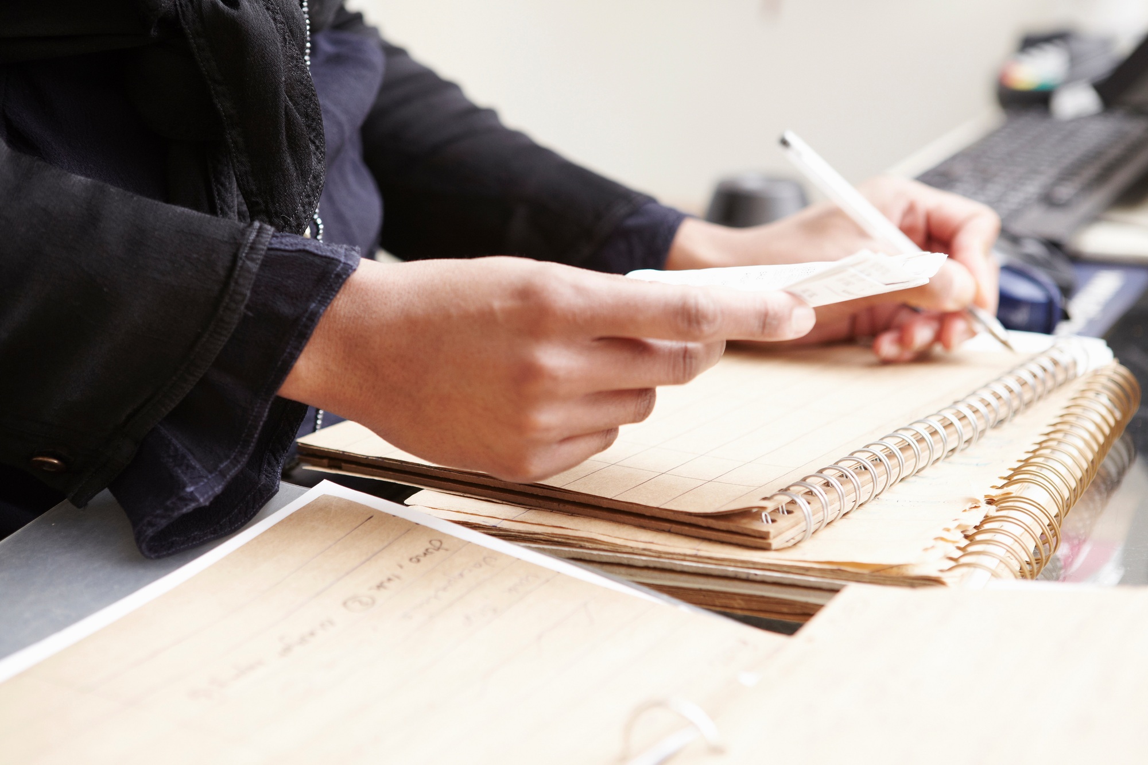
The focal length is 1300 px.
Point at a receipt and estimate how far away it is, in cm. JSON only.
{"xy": [814, 277], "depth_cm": 38.9}
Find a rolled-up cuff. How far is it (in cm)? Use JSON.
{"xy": [234, 410], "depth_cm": 40.3}
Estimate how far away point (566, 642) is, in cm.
35.0
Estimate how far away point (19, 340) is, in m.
0.394
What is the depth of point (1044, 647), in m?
0.332
